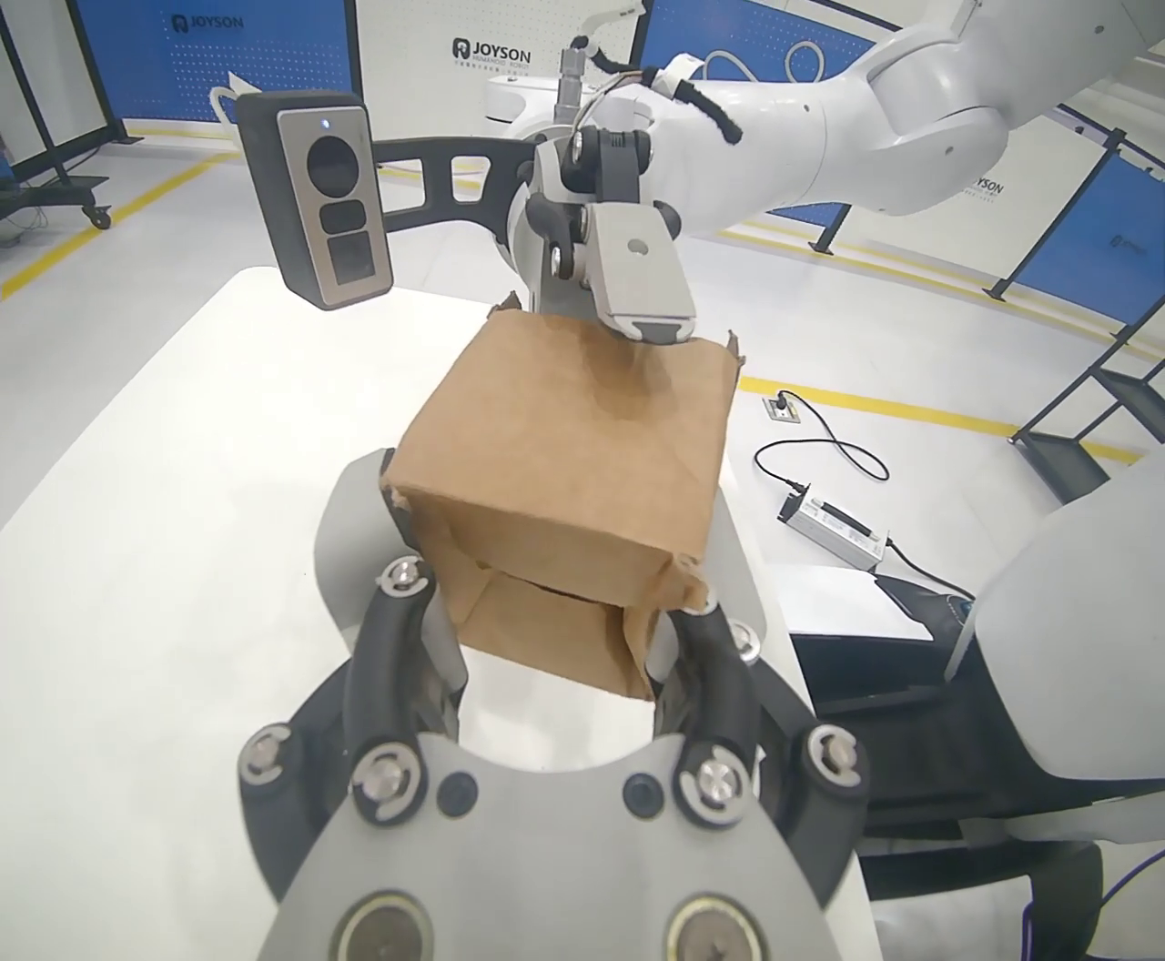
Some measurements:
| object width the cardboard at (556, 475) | 7.3 cm |
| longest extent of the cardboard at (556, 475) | 10.9 cm |
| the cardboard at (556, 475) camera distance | 10.2 cm |
